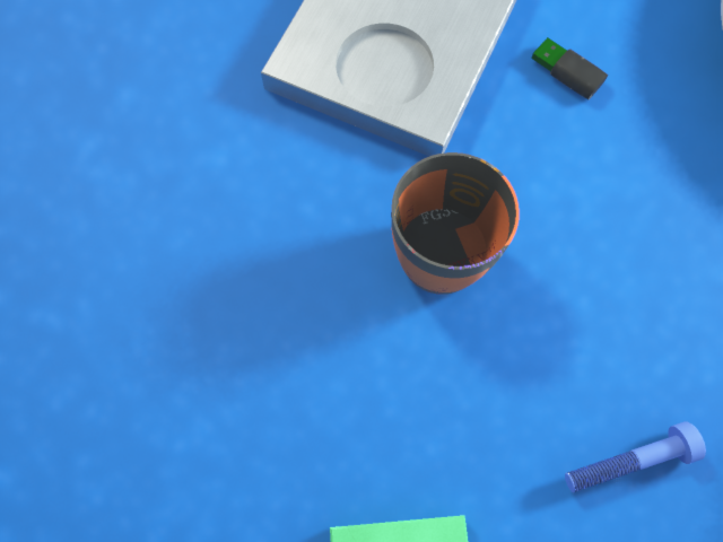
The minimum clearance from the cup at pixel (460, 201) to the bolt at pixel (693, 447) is 3.2 in.
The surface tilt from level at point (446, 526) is 0 degrees.
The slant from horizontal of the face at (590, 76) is 1 degree.
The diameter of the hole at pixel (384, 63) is 1.8 in.
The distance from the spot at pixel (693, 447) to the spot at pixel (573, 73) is 6.8 in.
